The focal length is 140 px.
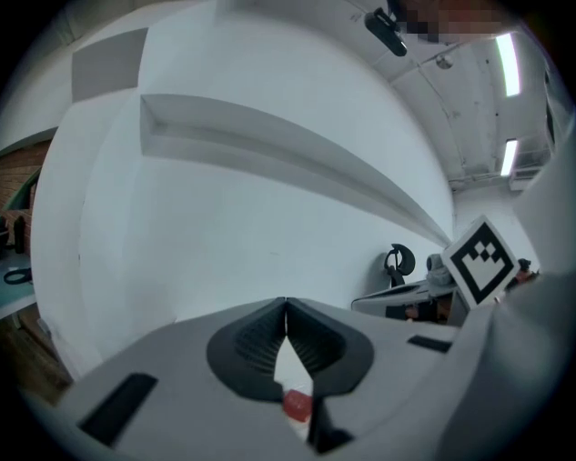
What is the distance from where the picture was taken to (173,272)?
371 mm

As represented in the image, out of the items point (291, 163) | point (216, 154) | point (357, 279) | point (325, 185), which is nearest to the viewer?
point (216, 154)

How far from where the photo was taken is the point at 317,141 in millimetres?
457

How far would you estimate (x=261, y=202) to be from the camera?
0.50m

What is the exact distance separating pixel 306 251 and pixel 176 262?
0.49 meters

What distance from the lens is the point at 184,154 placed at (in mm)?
384

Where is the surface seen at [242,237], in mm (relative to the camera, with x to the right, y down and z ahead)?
(-160, 26, 469)

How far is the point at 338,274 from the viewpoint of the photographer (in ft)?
2.12

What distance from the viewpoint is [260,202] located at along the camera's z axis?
1.627 ft

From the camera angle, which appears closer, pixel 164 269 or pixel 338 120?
pixel 164 269

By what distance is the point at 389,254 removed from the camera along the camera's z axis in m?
0.71

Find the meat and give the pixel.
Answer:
[298,405]

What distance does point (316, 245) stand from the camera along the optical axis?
591mm

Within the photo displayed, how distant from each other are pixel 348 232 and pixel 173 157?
820 mm

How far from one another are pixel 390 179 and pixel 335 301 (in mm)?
704

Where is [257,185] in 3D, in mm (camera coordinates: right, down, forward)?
(-112, -167, 492)

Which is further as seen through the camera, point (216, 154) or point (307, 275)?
point (307, 275)

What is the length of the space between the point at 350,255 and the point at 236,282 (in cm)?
56.4
